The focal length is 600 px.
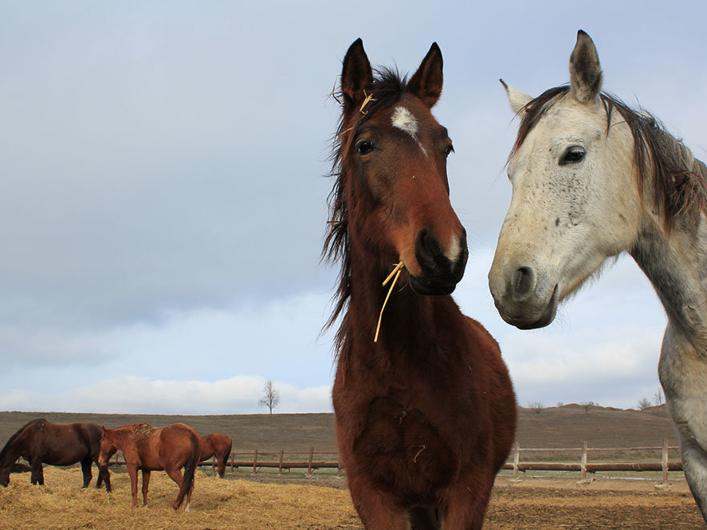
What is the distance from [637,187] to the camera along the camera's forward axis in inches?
99.7

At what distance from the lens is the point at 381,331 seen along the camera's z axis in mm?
3058

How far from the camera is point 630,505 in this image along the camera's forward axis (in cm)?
1109

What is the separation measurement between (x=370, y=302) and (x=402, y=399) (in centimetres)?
52

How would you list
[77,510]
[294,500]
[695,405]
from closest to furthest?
[695,405]
[77,510]
[294,500]

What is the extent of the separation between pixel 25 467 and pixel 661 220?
19.4 m

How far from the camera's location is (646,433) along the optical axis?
44361mm

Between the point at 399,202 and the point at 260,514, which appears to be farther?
the point at 260,514

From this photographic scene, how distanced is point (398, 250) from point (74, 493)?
10.8m

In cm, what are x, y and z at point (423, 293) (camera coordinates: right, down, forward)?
(29, 12, 244)

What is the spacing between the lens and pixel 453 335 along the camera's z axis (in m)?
3.21

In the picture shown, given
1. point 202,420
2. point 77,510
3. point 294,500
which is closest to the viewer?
point 77,510

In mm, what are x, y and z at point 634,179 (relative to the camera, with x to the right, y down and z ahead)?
(1206, -367, 2524)

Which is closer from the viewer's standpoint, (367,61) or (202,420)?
(367,61)

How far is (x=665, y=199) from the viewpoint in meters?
2.61

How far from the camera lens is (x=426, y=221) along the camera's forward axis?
2412 millimetres

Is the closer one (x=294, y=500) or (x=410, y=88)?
(x=410, y=88)

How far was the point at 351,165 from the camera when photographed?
3.08 metres

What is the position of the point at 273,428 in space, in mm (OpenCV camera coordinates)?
(-7188, 14780, 54128)

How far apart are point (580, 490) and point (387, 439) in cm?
1484

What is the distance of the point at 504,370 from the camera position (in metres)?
4.43

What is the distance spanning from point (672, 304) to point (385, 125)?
61.6 inches

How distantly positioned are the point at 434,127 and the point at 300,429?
53253 millimetres
